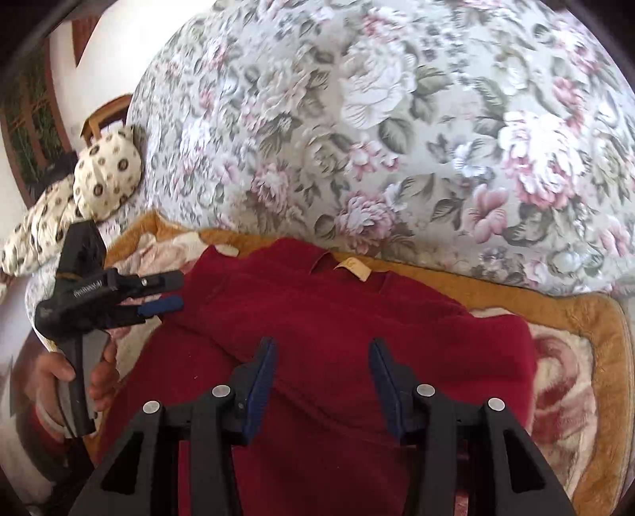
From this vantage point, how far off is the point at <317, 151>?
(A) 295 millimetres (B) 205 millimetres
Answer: (A)
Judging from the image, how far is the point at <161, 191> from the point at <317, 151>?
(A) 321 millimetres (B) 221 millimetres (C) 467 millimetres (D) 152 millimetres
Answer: (C)
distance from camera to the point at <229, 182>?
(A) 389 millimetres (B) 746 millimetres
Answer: (A)
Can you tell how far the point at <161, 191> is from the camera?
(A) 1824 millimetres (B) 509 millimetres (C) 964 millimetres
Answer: (B)
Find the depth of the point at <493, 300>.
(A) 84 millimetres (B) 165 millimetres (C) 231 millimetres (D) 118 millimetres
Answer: (C)
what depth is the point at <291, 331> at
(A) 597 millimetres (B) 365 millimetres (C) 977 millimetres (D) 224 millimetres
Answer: (D)
